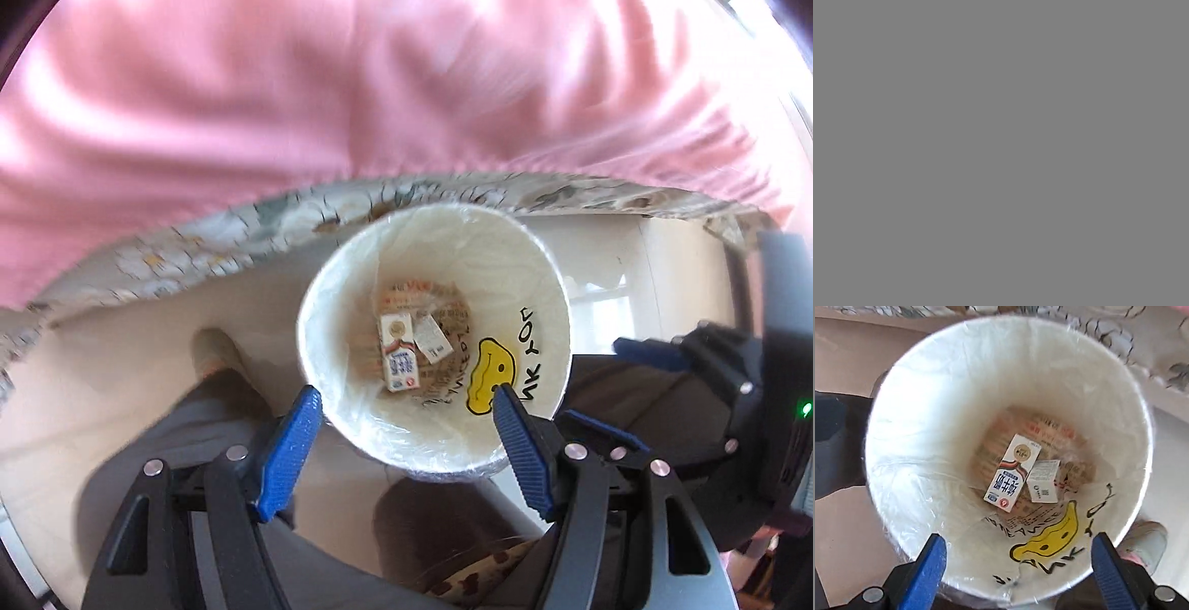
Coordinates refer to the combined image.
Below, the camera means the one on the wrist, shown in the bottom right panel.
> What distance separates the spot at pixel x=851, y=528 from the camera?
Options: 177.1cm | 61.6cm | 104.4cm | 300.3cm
61.6cm
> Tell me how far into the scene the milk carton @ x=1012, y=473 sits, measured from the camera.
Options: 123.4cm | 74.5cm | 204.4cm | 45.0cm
45.0cm
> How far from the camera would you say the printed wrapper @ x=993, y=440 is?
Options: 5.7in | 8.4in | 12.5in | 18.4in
18.4in
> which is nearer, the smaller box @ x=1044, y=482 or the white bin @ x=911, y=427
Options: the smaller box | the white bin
the white bin
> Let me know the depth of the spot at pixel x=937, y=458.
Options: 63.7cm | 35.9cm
35.9cm
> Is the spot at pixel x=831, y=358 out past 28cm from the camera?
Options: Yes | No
Yes
